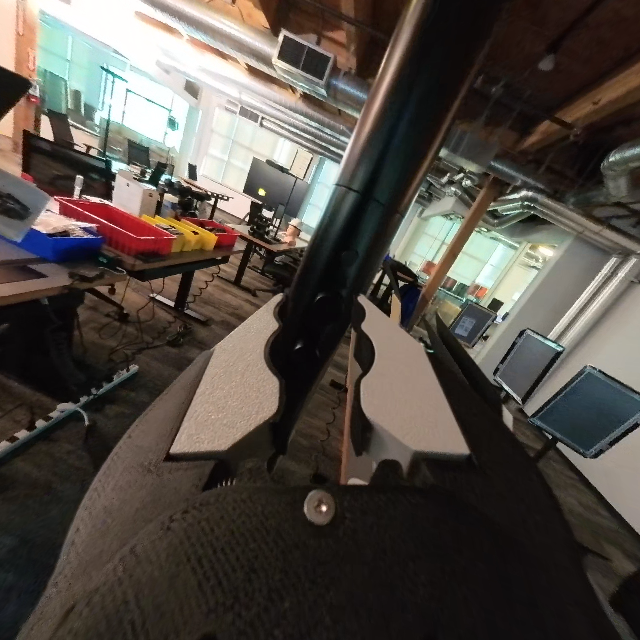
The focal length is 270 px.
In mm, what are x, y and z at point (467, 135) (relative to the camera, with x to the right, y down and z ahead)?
(1801, -2243, 3270)

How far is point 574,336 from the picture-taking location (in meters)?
3.599

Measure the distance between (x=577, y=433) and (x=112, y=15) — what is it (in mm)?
7263

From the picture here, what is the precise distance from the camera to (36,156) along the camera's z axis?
1.659 m

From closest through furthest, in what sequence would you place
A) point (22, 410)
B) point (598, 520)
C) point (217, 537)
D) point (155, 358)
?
point (217, 537), point (22, 410), point (155, 358), point (598, 520)

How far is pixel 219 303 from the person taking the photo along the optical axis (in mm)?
2960

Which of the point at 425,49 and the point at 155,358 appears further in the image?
the point at 155,358

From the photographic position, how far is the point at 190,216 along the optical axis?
6.868ft

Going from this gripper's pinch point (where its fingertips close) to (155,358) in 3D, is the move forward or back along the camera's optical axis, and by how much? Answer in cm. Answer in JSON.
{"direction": "forward", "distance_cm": 167.9}

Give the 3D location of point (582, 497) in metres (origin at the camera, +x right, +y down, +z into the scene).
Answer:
(2.557, 1.731, 2.619)

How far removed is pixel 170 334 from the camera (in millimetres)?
2125

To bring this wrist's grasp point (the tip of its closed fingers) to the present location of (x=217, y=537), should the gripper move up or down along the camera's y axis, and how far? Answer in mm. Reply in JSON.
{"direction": "down", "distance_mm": 51}

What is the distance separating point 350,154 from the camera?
154 mm

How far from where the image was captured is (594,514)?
243.8cm

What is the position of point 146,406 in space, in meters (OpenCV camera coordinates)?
(-0.959, 0.479, 1.481)

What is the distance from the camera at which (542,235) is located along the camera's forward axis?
4337 millimetres

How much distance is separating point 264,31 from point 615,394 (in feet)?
15.379

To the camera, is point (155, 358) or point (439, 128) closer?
point (439, 128)

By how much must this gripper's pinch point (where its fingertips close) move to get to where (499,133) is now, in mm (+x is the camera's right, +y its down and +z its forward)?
(2267, -2341, 3232)

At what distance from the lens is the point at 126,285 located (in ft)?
8.138

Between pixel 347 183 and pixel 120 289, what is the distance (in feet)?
9.368

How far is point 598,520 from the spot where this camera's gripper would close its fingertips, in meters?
3.787

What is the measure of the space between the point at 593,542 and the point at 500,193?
13.460 ft

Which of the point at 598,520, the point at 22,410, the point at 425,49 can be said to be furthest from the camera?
the point at 598,520

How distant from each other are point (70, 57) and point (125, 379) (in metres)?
6.195

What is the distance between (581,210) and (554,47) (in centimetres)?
169.4

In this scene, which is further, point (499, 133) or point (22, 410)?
point (499, 133)
